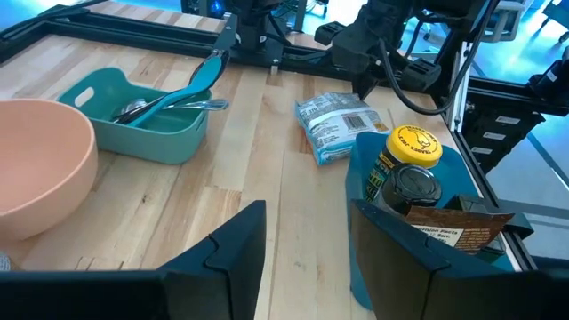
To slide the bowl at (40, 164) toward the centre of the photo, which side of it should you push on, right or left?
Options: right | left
left
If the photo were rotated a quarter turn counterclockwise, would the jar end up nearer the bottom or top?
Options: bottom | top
top
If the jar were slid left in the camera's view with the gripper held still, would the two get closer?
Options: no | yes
yes
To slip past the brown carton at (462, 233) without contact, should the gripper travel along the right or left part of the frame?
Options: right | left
left
